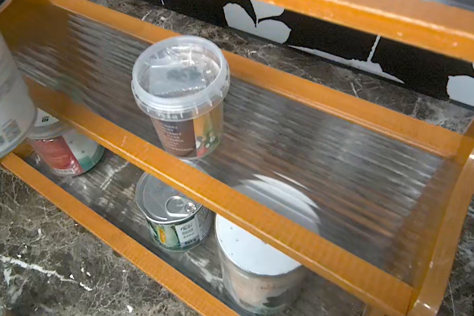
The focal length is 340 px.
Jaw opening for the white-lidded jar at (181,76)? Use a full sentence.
To grasp the white-lidded jar at (181,76), the gripper must open about 6 cm.
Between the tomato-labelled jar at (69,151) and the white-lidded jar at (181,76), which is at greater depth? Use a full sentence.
Between the white-lidded jar at (181,76) and the tomato-labelled jar at (69,151), the one that lies farther from the camera is the tomato-labelled jar.
